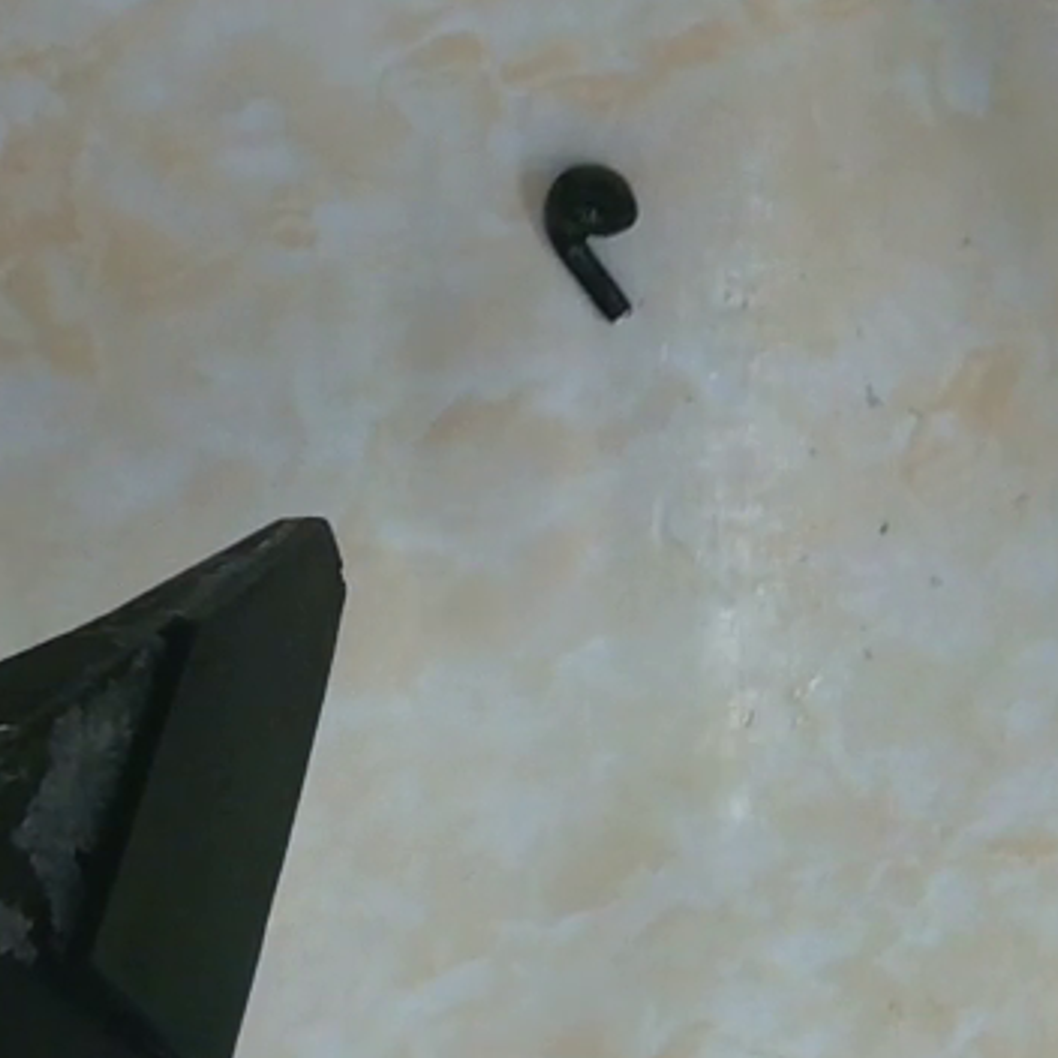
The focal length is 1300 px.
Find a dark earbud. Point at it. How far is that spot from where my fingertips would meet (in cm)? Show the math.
Where the fingertips would meet: pixel (697, 563), depth ≈ 14.9 cm
Dark earbud: pixel (593, 211), depth ≈ 24.8 cm
Forward = object depth - fingertip depth = 24.8 - 14.9 = 9.9 cm
Right of the fingertips ≈ -2.0 cm
Down from the fingertips ≈ -5.4 cm
Straight-line distance = √(forward² + right² + down²) = √(9.9² + (-2.0)² + (-5.4)²) = 11.5 cm
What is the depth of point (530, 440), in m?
0.260
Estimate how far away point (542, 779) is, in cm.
26.9
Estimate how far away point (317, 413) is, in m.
0.245
